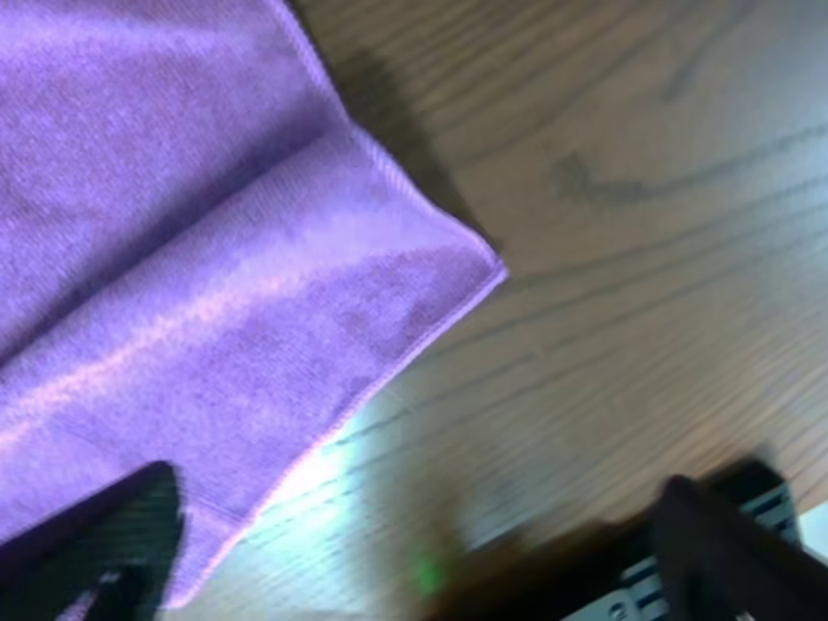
How far laterally do the gripper fingers have to travel to be aligned with the purple cloth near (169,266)? Answer: 9.0 centimetres to the left.
Estimate how much forward motion is left before the fingertips draw even with the purple cloth. Answer: Approximately 11.8 centimetres.
